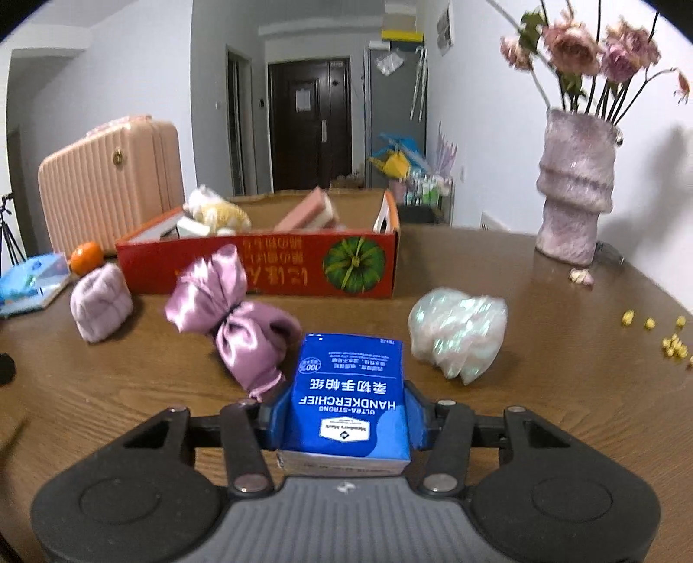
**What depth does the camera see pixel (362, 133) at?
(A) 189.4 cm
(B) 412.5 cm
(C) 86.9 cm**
B

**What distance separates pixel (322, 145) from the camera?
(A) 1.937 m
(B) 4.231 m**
B

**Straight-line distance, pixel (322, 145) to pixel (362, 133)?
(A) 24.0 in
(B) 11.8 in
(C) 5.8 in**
A

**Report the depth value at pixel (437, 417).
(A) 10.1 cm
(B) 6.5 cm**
A

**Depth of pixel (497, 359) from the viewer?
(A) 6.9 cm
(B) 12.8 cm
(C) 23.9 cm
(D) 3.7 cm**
C

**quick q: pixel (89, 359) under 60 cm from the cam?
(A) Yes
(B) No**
A

